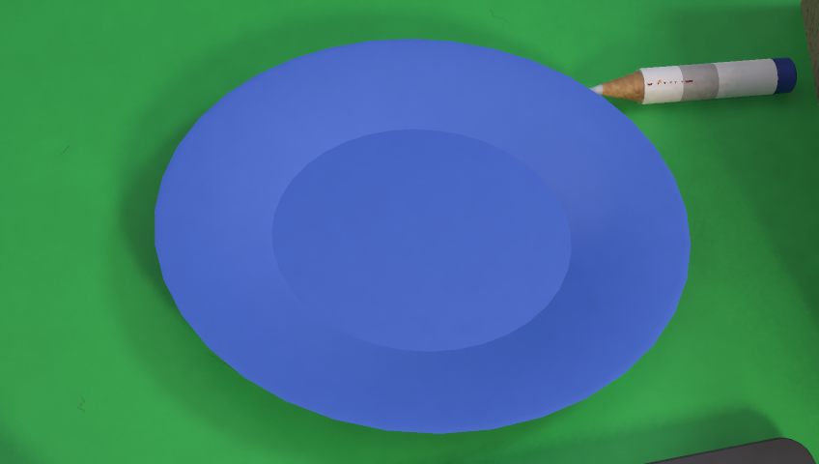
Checking: how far is the plate at column 422, row 236 from my camera right now, in centimeters?
55.1 centimetres

Checking: how far is the marker at column 703, row 81 from my camera right now, in centimeters?
61.0 centimetres

Checking: how far is pixel column 248, row 387 from my camera right now, in centimeters?
50.1 centimetres

Checking: how far is pixel column 575, row 174 from my camera right now, in centimeters?
57.4 centimetres

Checking: how far is pixel column 689, row 100 from my camera right now, in centimeters?
61.6 centimetres

Checking: how far is pixel column 636, row 345 from my camera right now, in centimeters?
50.2 centimetres

What is the true 3D distance from the marker at column 703, row 81 to pixel column 243, row 221, in centimeters?
22.1 centimetres

